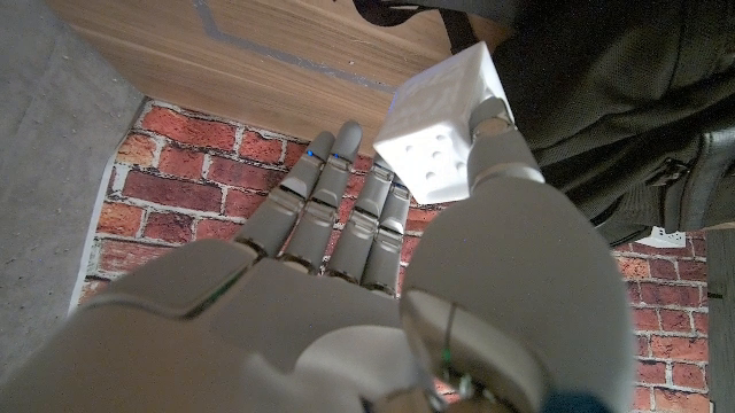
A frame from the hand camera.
Can you tell how far the spot at 218,225 is from the camera? Answer: approx. 57.8 cm
the depth at the spot at 142,339? Answer: approx. 4.8 cm
Is the spot at 80,220 less than 30 cm out from the lens? Write 1 for yes and 0 for no. Answer: 0
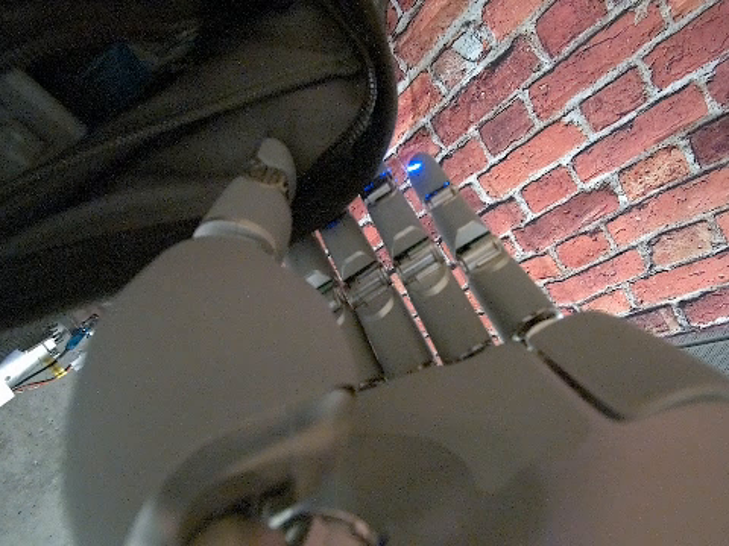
Can you tell how far the spot at 556,134 is from the camera? Answer: approx. 57.4 cm
the depth at the spot at 577,169? Answer: approx. 58.8 cm
Is the spot at 700,252 less than 40 cm out from the lens? Write 1 for yes and 0 for no. Answer: 0
